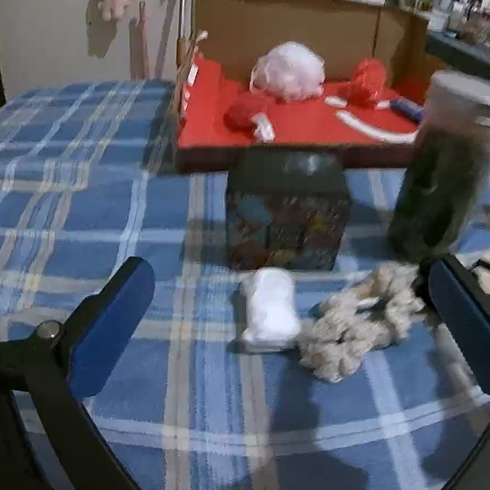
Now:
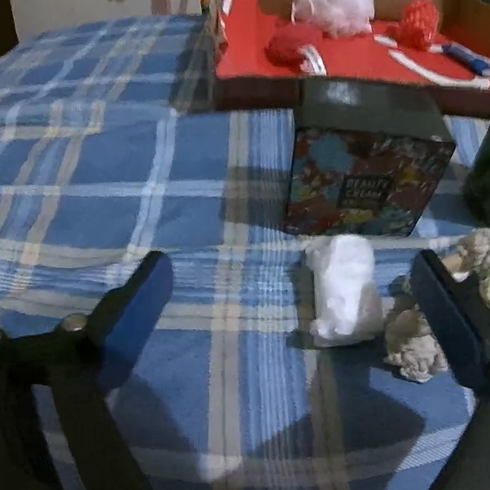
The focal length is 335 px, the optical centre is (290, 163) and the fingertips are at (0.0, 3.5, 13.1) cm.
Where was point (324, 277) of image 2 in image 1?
[252, 299]
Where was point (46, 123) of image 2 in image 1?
[39, 179]
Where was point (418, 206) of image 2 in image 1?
[332, 247]
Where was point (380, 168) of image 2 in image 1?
[293, 218]
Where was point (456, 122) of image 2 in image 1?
[386, 174]
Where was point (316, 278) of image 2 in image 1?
[247, 301]
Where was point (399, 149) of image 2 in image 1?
[304, 204]
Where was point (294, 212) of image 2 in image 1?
[234, 253]
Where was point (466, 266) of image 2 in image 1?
[374, 293]
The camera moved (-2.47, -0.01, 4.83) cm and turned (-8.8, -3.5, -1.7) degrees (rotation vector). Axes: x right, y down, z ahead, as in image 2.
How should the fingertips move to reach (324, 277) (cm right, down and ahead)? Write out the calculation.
Match in image 1: (252, 299)
Lens distortion: too large to triangulate
Depth ~ 12.6 cm
Right of the camera ~ 1.3 cm
Down from the camera ~ 4.5 cm
From the fingertips = (right, down, depth) - fingertips = (1.3, 4.5, 12.6) - (0.0, 3.5, 13.1) = (1.3, 1.0, -0.5) cm
Between the fingers? yes
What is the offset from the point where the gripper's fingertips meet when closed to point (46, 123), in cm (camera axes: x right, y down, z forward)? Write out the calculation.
Match in image 1: (39, 179)
Lens distortion: too large to triangulate
Depth ~ 20.8 cm
Right of the camera ~ -19.0 cm
Down from the camera ~ -3.1 cm
From the fingertips = (right, down, depth) - fingertips = (-19.0, -3.1, 20.8) - (0.0, 3.5, 13.1) = (-19.0, -6.6, 7.7) cm
Between the fingers? no
